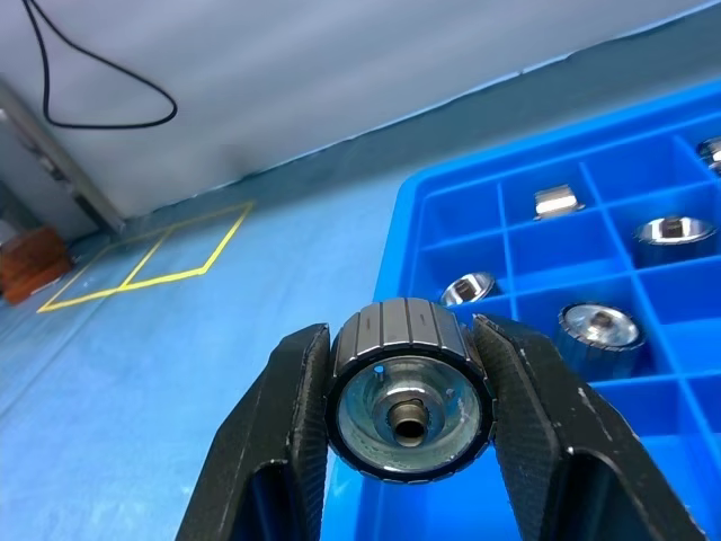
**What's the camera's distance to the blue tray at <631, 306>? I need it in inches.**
In camera coordinates, the blue tray at <631, 306> has a depth of 7.9 in.

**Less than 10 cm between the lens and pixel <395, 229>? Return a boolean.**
false

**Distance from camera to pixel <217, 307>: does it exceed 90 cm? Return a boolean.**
false

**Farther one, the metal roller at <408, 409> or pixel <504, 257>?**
Comparing how far the metal roller at <408, 409> and pixel <504, 257> are from the camera, the farther is pixel <504, 257>.

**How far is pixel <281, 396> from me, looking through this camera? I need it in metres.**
From the lens, pixel <281, 396> is about 0.072 m away.

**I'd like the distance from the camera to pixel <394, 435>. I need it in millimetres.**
The range from the camera to pixel <394, 435> is 84 mm.

